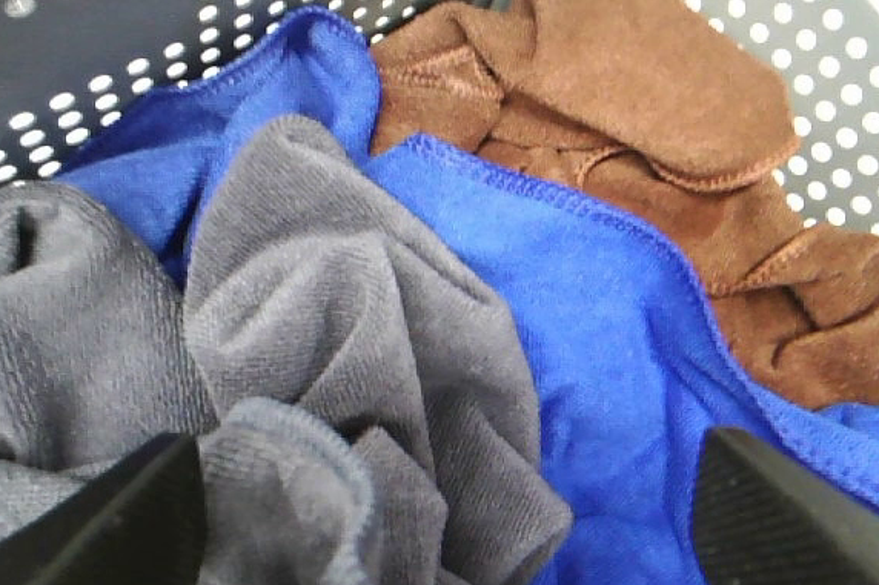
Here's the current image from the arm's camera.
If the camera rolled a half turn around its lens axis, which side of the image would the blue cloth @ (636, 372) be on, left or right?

left

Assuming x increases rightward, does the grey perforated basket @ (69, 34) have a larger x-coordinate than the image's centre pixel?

no

